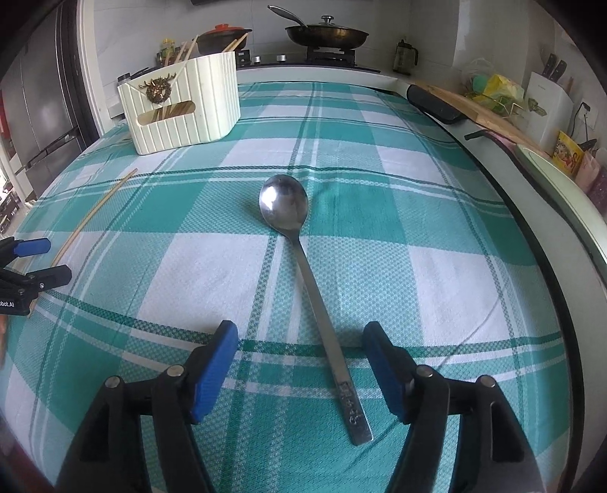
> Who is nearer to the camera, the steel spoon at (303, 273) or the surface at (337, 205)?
The steel spoon at (303, 273).
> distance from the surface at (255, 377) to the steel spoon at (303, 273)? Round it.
Roughly 7 centimetres.
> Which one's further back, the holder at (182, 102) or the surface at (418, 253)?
The holder at (182, 102).
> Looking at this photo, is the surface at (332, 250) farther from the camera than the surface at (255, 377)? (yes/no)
Yes.
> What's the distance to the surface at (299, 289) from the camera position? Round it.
Roughly 14 centimetres.
